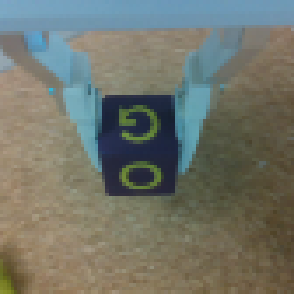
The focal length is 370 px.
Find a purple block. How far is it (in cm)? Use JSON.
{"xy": [138, 145], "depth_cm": 16.9}
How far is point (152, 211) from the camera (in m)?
0.25
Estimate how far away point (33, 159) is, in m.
0.29
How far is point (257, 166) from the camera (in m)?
0.27
